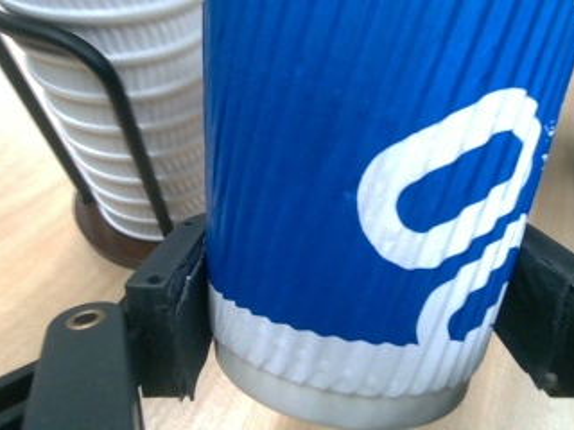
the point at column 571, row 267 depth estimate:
6.7 cm
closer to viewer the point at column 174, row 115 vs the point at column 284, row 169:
The point at column 284, row 169
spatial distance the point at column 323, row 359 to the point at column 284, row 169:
3.2 cm
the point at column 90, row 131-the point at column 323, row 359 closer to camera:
The point at column 323, row 359
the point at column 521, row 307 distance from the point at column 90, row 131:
16.0 cm
